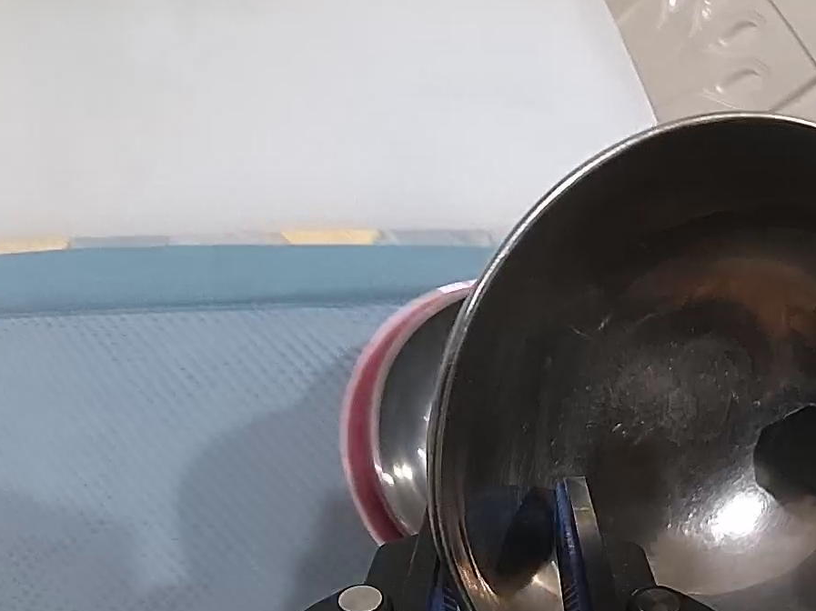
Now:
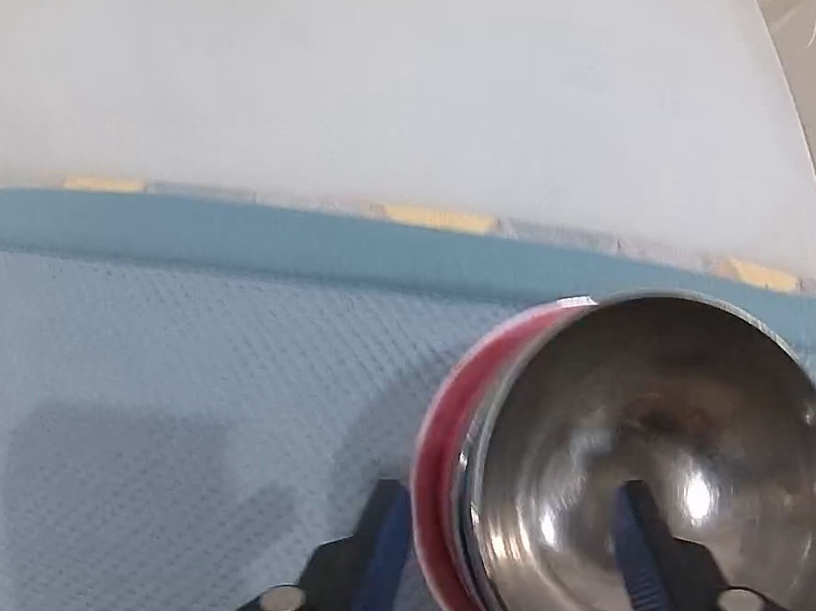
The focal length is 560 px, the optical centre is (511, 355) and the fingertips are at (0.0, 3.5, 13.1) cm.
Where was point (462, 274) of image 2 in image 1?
[357, 280]
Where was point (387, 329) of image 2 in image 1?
[299, 338]
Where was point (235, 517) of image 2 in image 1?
[189, 542]
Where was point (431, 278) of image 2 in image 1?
[331, 288]
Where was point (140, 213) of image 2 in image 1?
[65, 267]
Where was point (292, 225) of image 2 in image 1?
[205, 261]
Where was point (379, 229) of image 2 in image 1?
[280, 252]
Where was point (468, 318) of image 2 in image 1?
[368, 318]
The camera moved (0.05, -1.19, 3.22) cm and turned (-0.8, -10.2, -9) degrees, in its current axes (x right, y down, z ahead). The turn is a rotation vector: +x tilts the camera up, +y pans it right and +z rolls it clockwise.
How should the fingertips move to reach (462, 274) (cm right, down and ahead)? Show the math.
Match in image 1: (357, 280)
Lens distortion: too large to triangulate
Estimated depth ≈ 22.4 cm
Right of the camera = (x - centre x) × depth / focal length = (462 - 511) × 22.4 / 560 = -2.0 cm
Down from the camera = (y - centre y) × depth / focal length = (274 - 355) × 22.4 / 560 = -3.2 cm
Offset = (right, down, depth) - fingertips = (-2.0, -3.2, 22.4) - (0.0, 3.5, 13.1) = (-2.0, -6.7, 9.3) cm
Would closing now pinch that exact spot? no
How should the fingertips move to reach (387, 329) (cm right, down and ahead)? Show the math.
Match in image 1: (299, 338)
Lens distortion: too large to triangulate
Estimated depth ≈ 21.2 cm
Right of the camera = (x - centre x) × depth / focal length = (387 - 511) × 21.2 / 560 = -4.7 cm
Down from the camera = (y - centre y) × depth / focal length = (329 - 355) × 21.2 / 560 = -1.0 cm
Offset = (right, down, depth) - fingertips = (-4.7, -1.0, 21.2) - (0.0, 3.5, 13.1) = (-4.7, -4.5, 8.1) cm
Would closing now pinch that exact spot? no
